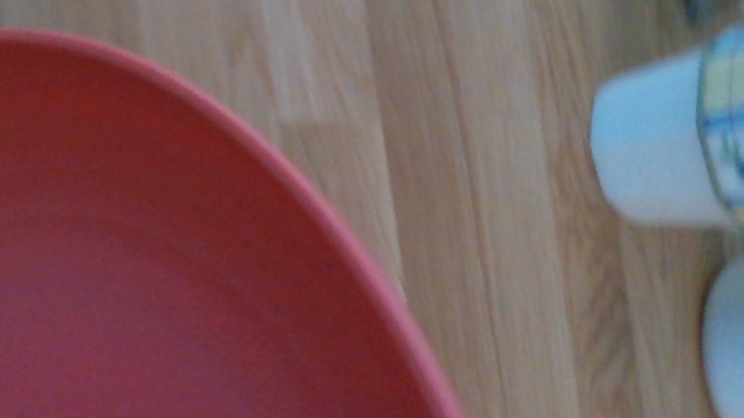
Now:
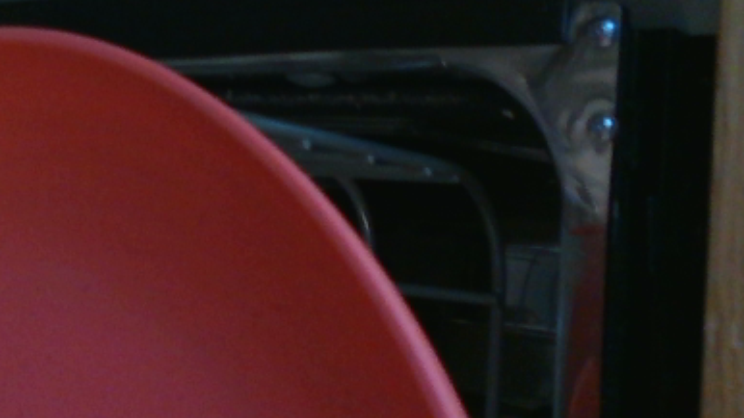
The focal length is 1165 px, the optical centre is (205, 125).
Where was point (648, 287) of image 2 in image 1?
out of view
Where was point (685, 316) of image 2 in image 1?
hidden
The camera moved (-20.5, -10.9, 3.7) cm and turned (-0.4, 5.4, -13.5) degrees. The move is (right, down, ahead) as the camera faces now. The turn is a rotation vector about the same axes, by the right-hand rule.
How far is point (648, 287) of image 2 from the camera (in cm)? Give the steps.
Match in image 1: out of view, so can't triangulate
Depth ~ 32.5 cm
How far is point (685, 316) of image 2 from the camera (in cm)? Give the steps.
Match in image 1: hidden, so can't triangulate
Depth ~ 32.1 cm
